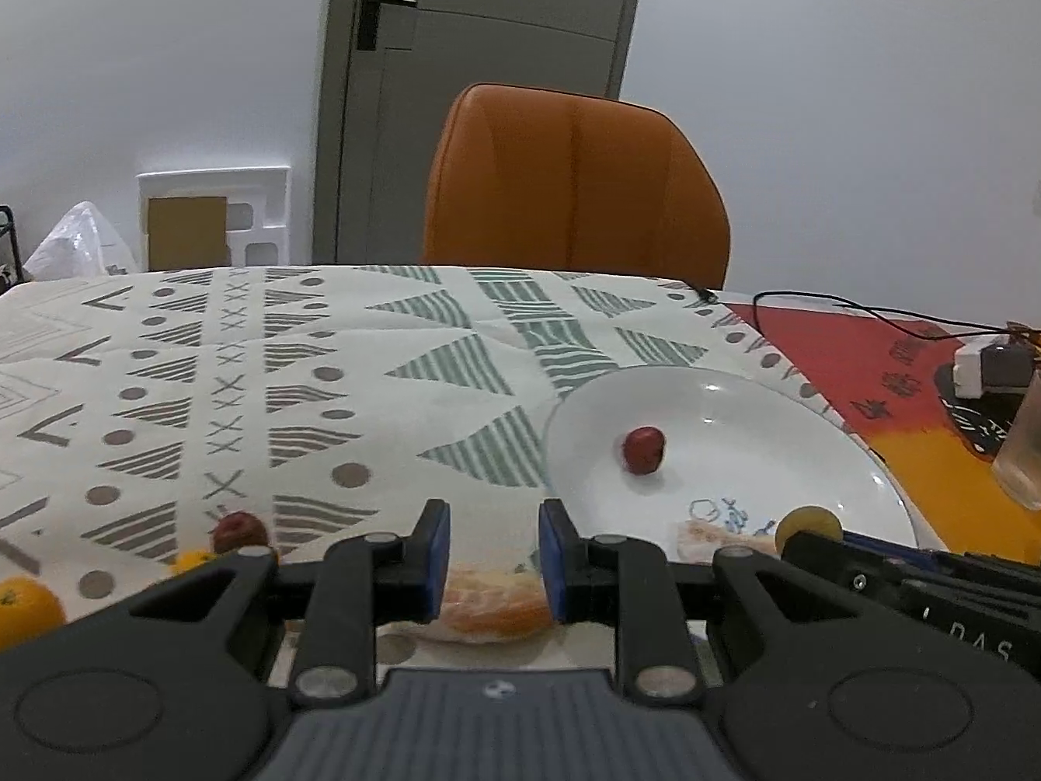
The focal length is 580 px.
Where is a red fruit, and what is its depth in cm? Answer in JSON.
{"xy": [642, 444], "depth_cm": 30.4}
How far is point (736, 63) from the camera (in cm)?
114.7
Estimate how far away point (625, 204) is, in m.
0.830
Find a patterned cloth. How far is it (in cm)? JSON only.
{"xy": [77, 441], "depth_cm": 25.8}
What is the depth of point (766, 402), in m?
0.340
